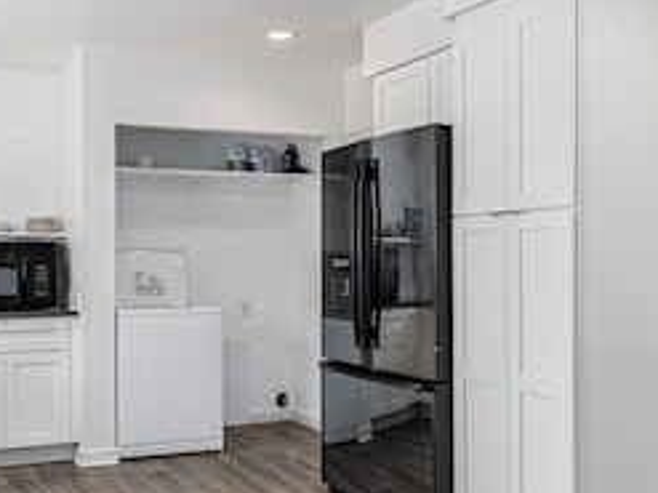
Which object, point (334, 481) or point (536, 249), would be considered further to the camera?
point (334, 481)

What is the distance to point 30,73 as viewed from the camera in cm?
517

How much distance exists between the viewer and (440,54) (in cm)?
390

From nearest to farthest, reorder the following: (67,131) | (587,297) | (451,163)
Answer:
(587,297), (451,163), (67,131)

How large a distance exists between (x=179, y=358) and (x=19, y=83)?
211 cm

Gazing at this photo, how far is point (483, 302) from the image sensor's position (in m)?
3.44

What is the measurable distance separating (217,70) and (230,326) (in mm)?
1812

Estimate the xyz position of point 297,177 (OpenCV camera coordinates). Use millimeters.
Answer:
(-263, -492, 5838)

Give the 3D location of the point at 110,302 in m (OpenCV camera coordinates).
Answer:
(-1.31, 0.33, 4.66)

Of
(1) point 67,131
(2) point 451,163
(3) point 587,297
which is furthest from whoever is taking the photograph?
(1) point 67,131

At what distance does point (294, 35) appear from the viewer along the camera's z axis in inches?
185

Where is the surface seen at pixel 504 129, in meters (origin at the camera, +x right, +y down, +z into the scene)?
(0.65, -0.45, 3.33)

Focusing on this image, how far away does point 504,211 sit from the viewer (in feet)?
10.9

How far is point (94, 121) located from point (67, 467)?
2.06 metres

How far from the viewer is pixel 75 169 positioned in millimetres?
4750

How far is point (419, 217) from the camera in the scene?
360cm

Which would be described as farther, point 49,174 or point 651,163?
point 49,174

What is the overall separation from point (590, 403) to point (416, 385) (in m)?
0.77

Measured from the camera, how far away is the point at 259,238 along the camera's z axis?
5911mm

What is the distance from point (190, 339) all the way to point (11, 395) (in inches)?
44.2

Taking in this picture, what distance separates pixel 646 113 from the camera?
3166 mm

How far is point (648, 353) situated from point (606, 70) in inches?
40.1

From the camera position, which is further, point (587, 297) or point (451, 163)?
point (451, 163)
